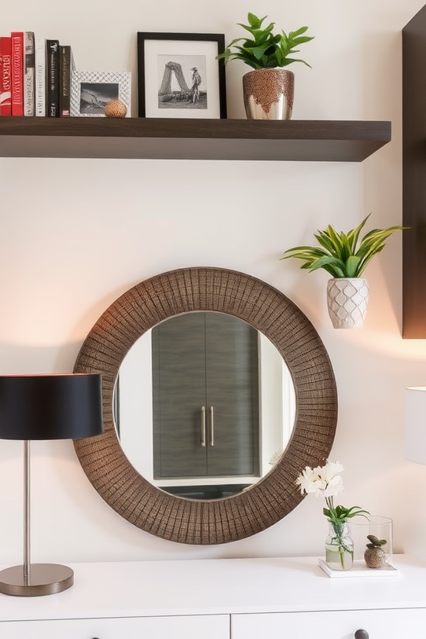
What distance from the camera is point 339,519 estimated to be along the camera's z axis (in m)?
2.40

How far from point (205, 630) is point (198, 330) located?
864 millimetres

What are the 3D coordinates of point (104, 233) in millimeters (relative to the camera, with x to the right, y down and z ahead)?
(-330, -263, 2524)

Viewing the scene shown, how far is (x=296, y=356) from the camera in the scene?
101 inches

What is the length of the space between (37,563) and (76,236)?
100 cm

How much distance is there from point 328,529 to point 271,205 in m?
1.02

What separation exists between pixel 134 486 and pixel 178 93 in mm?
1180

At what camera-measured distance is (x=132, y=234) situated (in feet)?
8.31

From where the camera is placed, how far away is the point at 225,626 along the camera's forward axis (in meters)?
2.13

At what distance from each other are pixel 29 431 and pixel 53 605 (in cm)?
45

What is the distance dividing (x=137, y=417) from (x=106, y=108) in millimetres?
913

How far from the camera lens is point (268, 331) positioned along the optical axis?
8.38 feet

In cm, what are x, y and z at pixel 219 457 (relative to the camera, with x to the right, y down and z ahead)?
(2, 42, 254)

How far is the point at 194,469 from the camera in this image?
2.53 metres

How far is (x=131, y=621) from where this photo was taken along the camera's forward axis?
2101 mm

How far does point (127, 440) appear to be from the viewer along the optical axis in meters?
2.50

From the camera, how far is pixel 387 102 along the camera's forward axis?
264 centimetres

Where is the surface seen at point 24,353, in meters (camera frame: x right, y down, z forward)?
(-0.57, 0.10, 2.49)
